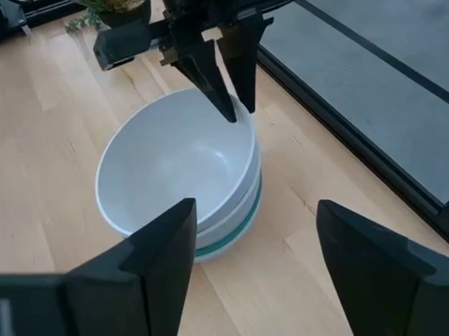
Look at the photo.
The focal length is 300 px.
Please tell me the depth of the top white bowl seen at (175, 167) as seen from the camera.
33.4 centimetres
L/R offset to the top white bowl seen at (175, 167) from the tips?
Left 6.6 centimetres
